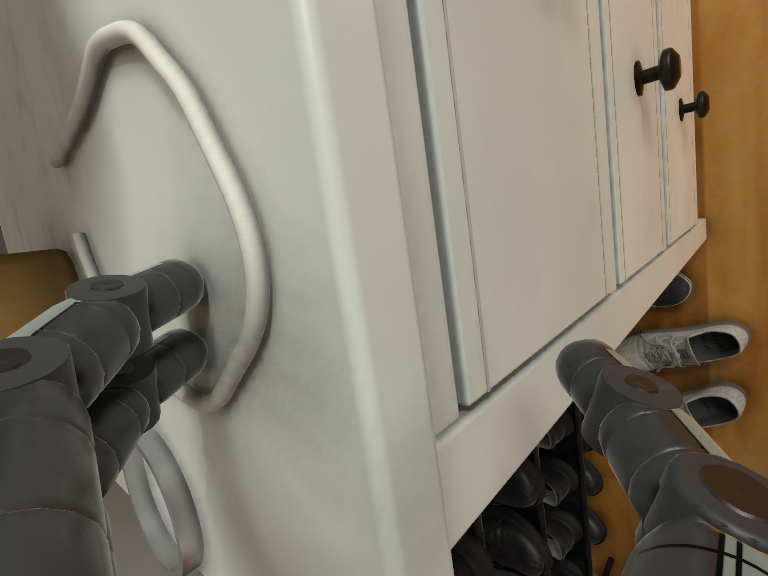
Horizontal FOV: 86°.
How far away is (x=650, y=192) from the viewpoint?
406 millimetres

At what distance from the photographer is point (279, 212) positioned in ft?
0.296

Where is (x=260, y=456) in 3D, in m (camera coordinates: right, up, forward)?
(-0.037, -0.050, 0.122)

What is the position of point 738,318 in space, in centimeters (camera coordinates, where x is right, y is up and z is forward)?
(68.5, -5.9, 79.4)

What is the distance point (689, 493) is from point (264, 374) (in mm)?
93

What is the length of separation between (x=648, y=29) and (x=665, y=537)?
1.638 feet

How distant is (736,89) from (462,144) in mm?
884

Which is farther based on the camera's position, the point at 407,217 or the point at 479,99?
the point at 479,99

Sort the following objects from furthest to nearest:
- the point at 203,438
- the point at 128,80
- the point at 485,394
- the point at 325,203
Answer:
1. the point at 485,394
2. the point at 203,438
3. the point at 128,80
4. the point at 325,203

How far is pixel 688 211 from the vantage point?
0.610 metres

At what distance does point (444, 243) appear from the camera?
0.147 metres

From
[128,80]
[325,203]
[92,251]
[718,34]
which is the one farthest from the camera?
[718,34]

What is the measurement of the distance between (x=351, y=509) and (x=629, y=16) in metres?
0.433

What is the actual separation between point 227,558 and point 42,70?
0.231 meters

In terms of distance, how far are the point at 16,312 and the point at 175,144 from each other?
16.2 cm

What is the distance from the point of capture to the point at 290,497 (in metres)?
0.115

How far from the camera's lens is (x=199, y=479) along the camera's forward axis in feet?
0.536

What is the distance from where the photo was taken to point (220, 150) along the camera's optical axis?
0.095 m

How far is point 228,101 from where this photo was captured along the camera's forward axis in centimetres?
9.5

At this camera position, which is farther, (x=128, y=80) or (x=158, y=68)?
(x=128, y=80)

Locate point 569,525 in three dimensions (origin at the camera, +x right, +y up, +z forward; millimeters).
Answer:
(408, -523, 905)

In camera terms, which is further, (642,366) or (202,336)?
(642,366)

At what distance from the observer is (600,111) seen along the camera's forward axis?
0.949ft
